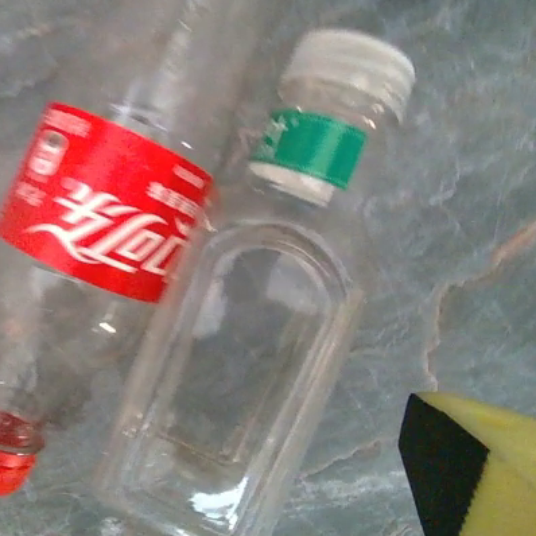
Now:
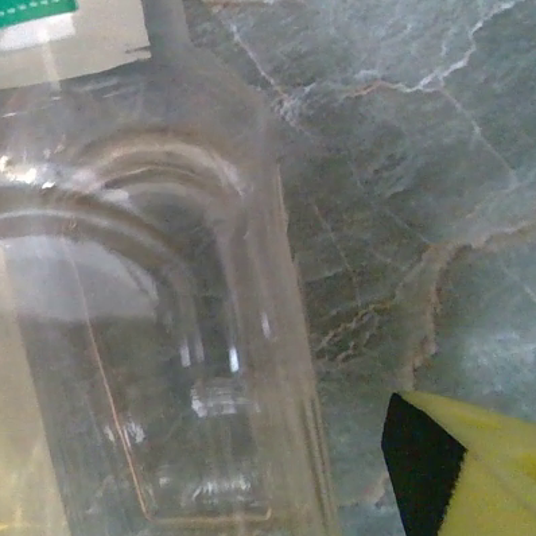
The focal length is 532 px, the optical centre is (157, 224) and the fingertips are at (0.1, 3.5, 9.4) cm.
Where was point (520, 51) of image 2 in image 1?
[476, 191]
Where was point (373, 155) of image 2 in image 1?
[407, 235]
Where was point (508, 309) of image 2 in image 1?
[476, 320]
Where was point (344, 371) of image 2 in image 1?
[389, 353]
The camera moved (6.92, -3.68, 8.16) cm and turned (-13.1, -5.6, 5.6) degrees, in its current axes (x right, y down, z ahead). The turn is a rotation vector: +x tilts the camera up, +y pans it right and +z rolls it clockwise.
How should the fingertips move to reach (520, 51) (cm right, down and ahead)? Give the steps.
In image 1: (476, 191)
Lens distortion: small, but the point shifts too little to triangulate reliably
Depth by eye ≈ 9.3 cm
Right of the camera = (x − centre x) × depth / focal length = (520 − 157) × 9.3 / 532 = 6.3 cm
Down from the camera = (y − centre y) × depth / focal length = (51 − 224) × 9.3 / 532 = -3.0 cm
From the fingertips = (right, down, depth) − fingertips = (6.3, -3.0, 9.3) − (0.1, 3.5, 9.4) = (6.2, -6.5, -0.1) cm
Would closing now pinch that exact spot? no
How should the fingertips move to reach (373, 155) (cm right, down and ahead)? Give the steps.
In image 1: (407, 235)
Lens distortion: small
With the camera's turn undone = (407, 235) rotated by (13.1, 5.6, -5.6) degrees = (476, 79)
Shift in x = 476 − 373 = 103 px
Pixels from centre = 476 − 157 = 319 px
Depth = (focal length × move right − pixels from centre × move ahead) / shift = (532 × 6.92 − 319 × 8.16) / 103 = (3681.44 − 2603.04) / 103 = 1078.4 / 103 = 10.5 cm
Right of the camera = (x − centre x) × depth / focal length = (373 − 157) × 10.5 / 532 = 4.3 cm
Down from the camera = (y − centre y) × depth / focal length = (155 − 224) × 10.5 / 532 = -1.4 cm
From the fingertips = (right, down, depth) − fingertips = (4.3, -1.4, 10.5) − (0.1, 3.5, 9.4) = (4.2, -4.9, 1.1) cm
Would closing now pinch that exact spot? no
